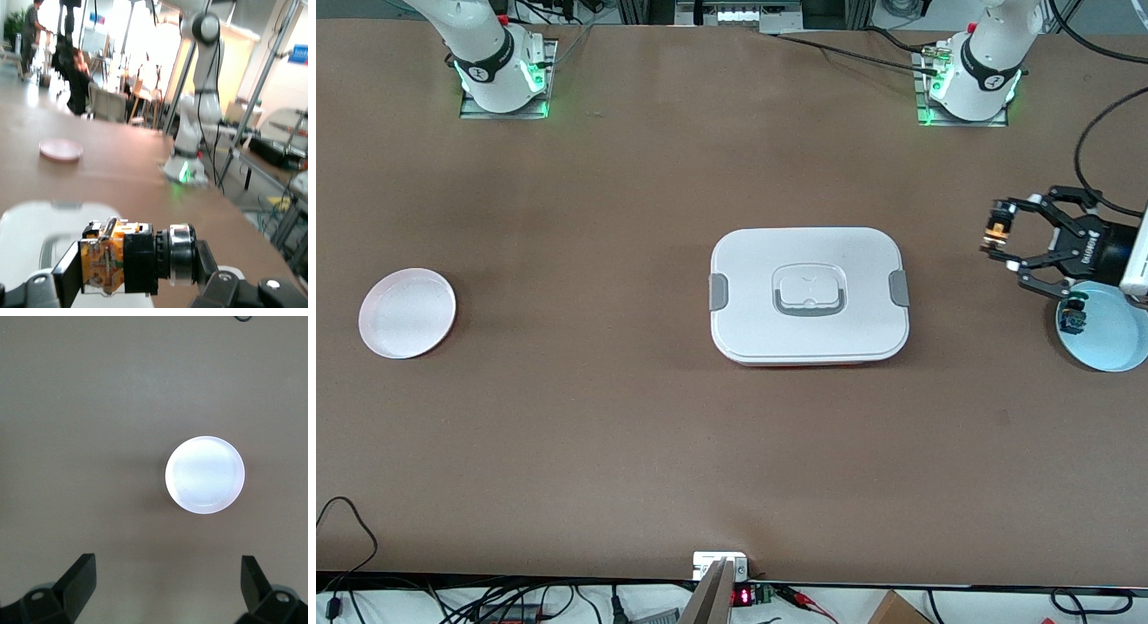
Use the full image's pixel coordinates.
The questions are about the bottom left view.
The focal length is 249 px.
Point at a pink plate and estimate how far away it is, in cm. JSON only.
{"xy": [205, 476], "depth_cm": 59.4}
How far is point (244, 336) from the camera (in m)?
0.54
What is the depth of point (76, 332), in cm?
52.2
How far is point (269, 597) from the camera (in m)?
0.11
